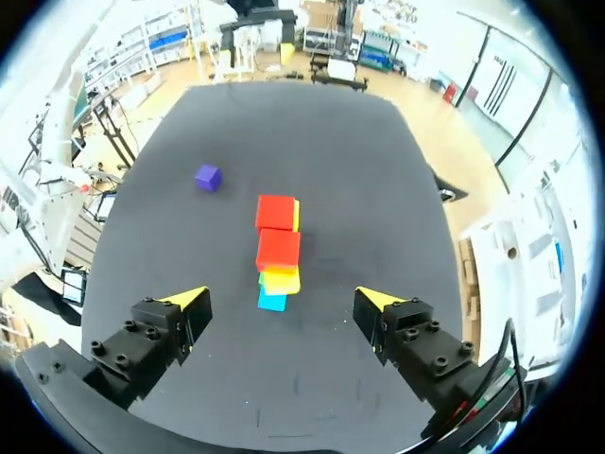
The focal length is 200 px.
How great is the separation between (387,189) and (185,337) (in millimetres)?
364

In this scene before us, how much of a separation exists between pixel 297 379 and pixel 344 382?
0.063 meters

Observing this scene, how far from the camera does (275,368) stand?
0.197m

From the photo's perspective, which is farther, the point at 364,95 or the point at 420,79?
the point at 420,79

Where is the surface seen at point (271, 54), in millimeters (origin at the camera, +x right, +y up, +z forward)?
(-319, 2997, 2679)

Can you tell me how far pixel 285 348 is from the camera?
0.211m

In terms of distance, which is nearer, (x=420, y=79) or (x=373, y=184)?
(x=373, y=184)

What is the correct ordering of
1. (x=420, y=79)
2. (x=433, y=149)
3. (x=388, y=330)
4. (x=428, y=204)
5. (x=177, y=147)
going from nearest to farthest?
1. (x=388, y=330)
2. (x=428, y=204)
3. (x=177, y=147)
4. (x=433, y=149)
5. (x=420, y=79)

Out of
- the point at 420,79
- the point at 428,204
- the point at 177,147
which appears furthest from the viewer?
the point at 420,79

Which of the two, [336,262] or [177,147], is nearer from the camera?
[336,262]

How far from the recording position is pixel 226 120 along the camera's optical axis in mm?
404

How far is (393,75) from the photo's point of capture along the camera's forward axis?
2718 mm

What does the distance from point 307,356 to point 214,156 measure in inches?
14.30

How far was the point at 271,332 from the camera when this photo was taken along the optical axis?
22.0 centimetres

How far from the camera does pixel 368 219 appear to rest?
302mm

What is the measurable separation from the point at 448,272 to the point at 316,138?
366mm

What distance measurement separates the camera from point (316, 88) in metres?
0.499

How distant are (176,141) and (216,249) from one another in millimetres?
282

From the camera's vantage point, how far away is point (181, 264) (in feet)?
0.827

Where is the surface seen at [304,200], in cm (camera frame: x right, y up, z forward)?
(2.4, 3.2, 31.2)

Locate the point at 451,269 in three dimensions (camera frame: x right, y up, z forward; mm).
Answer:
(292, -88, 265)

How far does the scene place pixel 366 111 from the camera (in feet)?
1.503

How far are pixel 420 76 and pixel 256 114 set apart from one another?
15.578ft
